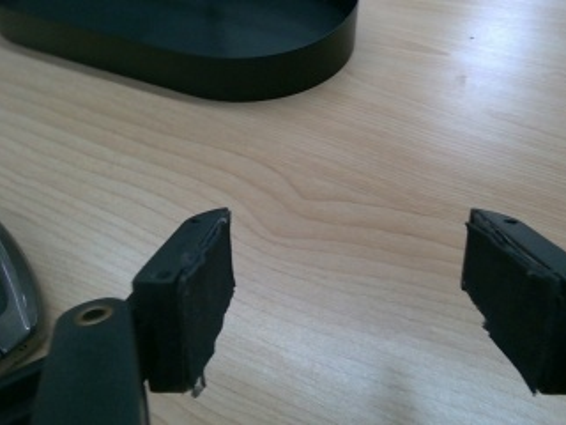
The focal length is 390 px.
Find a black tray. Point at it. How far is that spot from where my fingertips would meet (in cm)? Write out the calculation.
Where the fingertips would meet: at (346, 234), depth ≈ 11.2 cm
Black tray: at (161, 48), depth ≈ 22.1 cm
Forward = object depth − fingertip depth = 22.1 − 11.2 = 10.9 cm
Right of the fingertips ≈ -9.8 cm
Down from the fingertips ≈ -10.1 cm
Total distance = √(forward² + right² + down²) = √(10.9² + (-9.8)² + (-10.1)²) = 17.8 cm
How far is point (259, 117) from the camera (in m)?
0.226
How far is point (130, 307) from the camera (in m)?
0.067
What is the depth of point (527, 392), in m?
0.138
